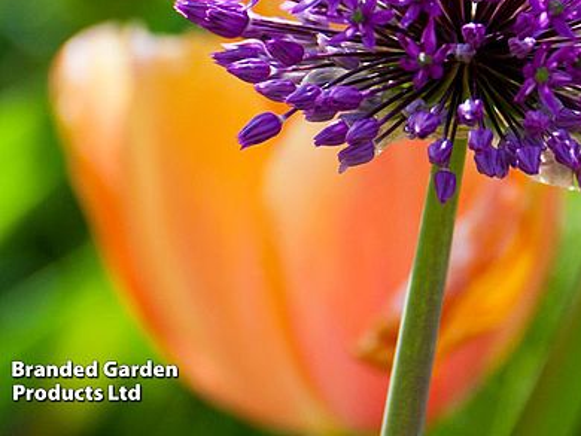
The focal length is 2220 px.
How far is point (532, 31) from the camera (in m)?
0.324
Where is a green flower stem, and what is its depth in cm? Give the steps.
Pixel: (423, 311)
Opposite edges: (399, 433), (456, 142)
Size in the image = √((456 − 399)² + (433 − 142)²) = 297 px
Real size ≈ 4.2 cm
Depth = focal length × real size ÷ size in the image = 2220 × 4.2 ÷ 297 = 31.4 cm
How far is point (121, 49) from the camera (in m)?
0.450
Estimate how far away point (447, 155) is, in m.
0.311
